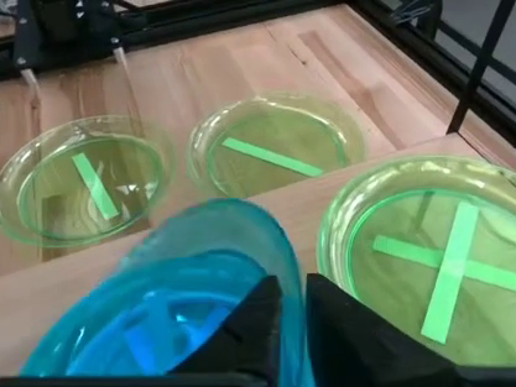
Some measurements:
the tabletop green plate at (281, 136) from gripper fingertips:
29.1 cm.
